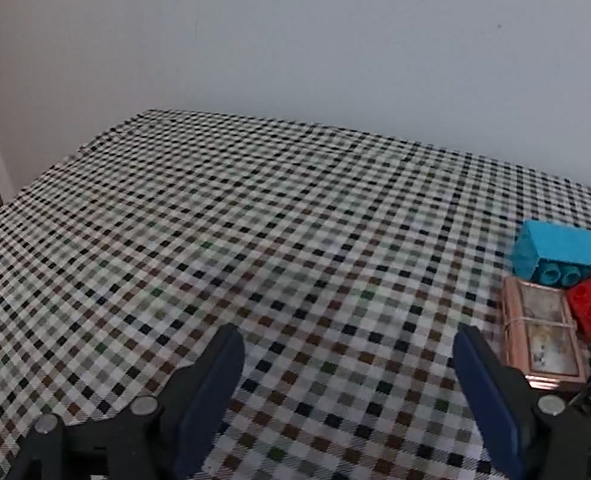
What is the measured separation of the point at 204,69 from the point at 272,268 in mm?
362

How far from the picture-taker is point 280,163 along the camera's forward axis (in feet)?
1.173

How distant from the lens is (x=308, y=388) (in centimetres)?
17.5

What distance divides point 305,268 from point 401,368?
9.4cm

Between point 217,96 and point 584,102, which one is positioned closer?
point 584,102

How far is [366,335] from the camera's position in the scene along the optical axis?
19.8 cm

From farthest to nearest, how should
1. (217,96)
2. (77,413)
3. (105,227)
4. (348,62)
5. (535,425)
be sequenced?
1. (217,96)
2. (348,62)
3. (105,227)
4. (77,413)
5. (535,425)

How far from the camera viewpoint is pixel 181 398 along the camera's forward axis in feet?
0.260

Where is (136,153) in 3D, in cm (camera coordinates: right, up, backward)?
(-19.2, 10.0, -40.2)

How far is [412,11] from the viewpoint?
1.019 ft

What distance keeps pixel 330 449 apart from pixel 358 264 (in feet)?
0.412

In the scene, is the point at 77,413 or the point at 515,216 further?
the point at 515,216

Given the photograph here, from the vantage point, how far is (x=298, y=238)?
26.7 centimetres

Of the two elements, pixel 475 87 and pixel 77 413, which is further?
pixel 475 87

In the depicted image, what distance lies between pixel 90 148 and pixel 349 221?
1.212 feet

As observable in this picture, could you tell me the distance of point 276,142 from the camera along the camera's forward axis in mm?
396

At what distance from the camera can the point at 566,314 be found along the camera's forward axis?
6.70 inches

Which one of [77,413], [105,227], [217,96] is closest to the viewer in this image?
[77,413]

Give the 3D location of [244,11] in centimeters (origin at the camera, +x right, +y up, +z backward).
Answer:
(-7.3, 28.2, -39.5)

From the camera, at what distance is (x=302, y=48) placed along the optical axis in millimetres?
393

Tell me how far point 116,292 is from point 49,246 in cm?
11.0

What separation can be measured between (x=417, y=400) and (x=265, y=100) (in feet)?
1.334

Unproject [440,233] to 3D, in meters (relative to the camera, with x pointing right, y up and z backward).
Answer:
(0.109, 0.005, -0.263)
